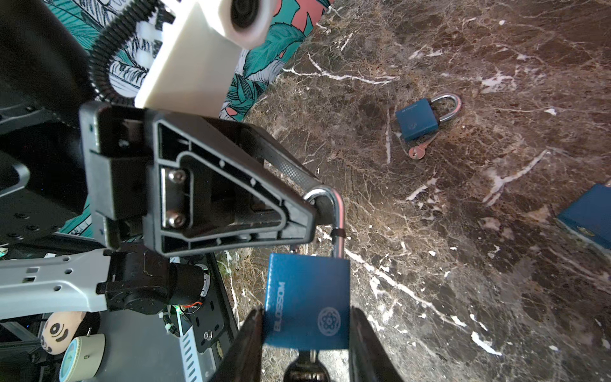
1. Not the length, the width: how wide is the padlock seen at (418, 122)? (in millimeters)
Roughly 44 mm
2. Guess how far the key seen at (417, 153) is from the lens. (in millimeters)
Roughly 271 mm
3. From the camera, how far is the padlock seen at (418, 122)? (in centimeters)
Roughly 26.9 cm
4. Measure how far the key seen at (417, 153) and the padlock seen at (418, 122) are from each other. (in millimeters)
Roughly 36 mm
